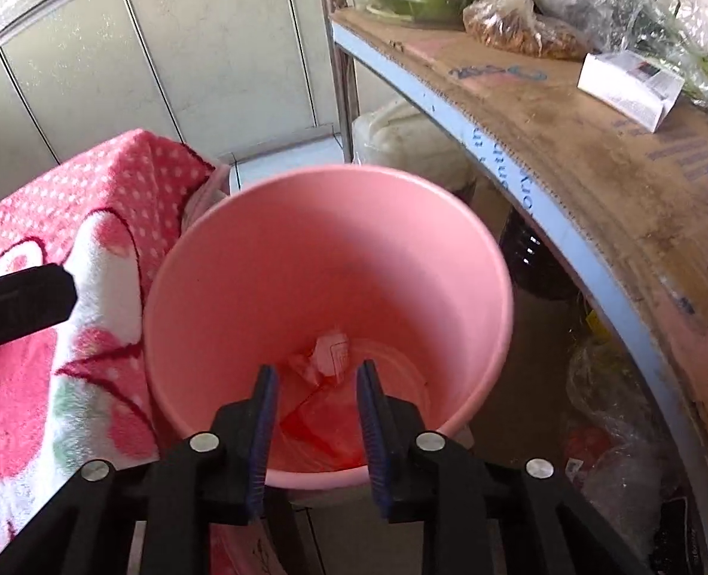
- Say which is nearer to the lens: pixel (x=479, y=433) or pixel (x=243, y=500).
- Pretty sure it's pixel (x=243, y=500).
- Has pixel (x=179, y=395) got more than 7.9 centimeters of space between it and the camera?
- Yep.
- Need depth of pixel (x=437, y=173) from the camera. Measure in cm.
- The depth is 50.1 centimeters.
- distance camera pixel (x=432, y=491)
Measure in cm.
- Roughly 6.9 centimeters.
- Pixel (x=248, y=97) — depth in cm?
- I'd say 89.8 centimeters.
